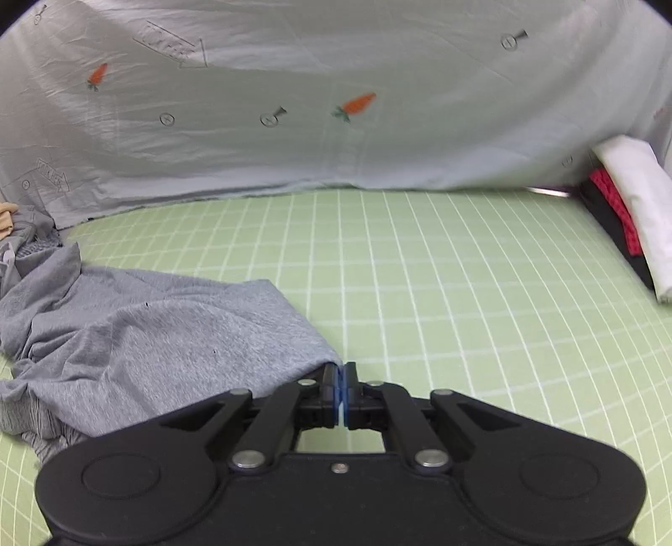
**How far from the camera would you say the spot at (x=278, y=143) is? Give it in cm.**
47.0cm

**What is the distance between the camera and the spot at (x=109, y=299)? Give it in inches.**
13.2in

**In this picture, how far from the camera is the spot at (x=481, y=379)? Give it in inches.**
11.1in

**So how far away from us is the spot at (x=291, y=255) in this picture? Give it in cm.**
40.3cm

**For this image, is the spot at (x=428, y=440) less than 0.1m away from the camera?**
yes

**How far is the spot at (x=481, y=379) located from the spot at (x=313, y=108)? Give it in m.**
0.428m

